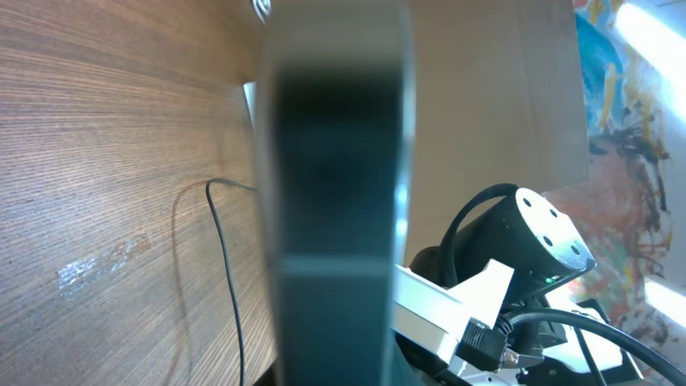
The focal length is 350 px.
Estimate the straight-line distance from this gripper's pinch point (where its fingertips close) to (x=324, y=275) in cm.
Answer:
5.0

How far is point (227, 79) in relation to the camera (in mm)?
540

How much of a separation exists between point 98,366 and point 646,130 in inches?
126.43

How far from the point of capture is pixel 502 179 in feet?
3.323

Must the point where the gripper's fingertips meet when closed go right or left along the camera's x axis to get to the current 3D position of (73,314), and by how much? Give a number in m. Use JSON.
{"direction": "left", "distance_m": 0.171}

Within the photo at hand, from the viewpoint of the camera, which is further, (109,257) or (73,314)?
(109,257)

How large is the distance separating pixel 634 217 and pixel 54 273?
318.4 centimetres

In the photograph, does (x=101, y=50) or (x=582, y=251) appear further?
(x=101, y=50)

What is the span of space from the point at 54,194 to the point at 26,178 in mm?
19

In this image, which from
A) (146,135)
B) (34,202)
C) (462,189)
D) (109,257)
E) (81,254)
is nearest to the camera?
(34,202)

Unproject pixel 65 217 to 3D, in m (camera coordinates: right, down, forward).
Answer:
(-0.183, 0.015, 0.227)

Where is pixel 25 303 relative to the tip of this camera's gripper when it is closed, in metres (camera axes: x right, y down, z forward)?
(-0.177, 0.028, 0.098)

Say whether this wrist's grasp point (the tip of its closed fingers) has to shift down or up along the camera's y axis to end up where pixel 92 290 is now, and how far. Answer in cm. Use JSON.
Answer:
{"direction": "down", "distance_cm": 3.2}

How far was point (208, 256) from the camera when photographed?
1.269ft

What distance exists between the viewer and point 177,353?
306 mm

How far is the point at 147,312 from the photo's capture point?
0.922ft

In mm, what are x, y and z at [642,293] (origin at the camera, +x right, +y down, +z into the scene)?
(2212, 732, 2546)

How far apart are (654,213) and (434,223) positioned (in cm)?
243.5

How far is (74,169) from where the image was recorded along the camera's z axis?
240 millimetres

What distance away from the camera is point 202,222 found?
1.274 ft

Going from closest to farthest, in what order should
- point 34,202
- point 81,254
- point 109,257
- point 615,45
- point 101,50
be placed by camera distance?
point 34,202 → point 81,254 → point 109,257 → point 101,50 → point 615,45

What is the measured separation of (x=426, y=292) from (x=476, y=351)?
0.028 metres

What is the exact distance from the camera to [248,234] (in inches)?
19.86

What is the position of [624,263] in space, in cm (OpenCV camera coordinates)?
(204.2, 50.1, 250.3)

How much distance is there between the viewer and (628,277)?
2521 millimetres

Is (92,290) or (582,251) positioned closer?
(582,251)

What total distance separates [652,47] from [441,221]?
2.496 meters
